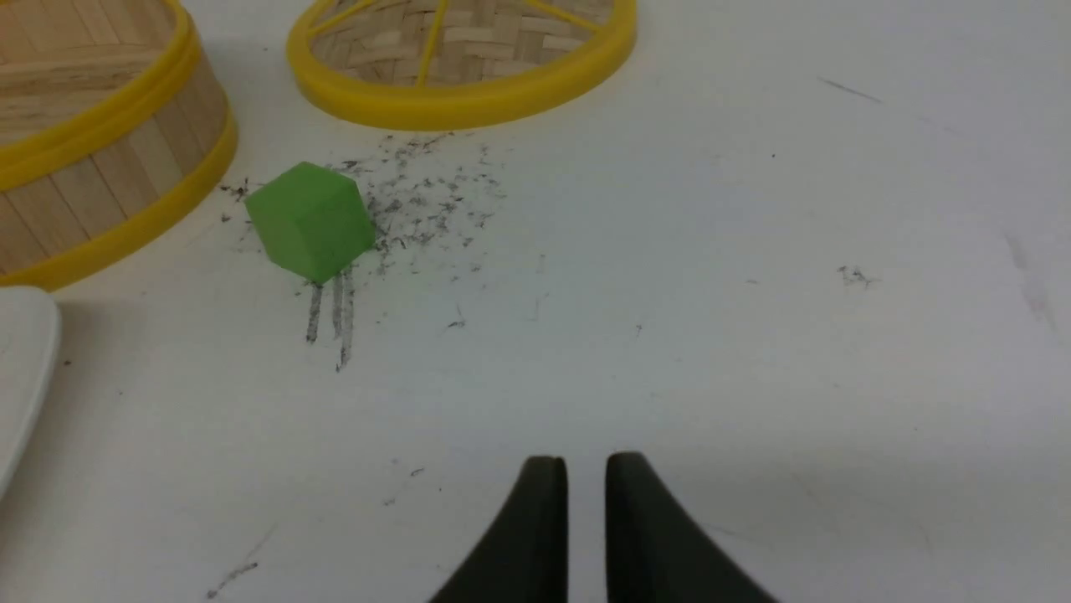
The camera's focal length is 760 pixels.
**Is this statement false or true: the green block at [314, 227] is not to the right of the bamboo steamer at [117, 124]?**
False.

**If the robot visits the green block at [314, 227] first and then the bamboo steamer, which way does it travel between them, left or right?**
Left.

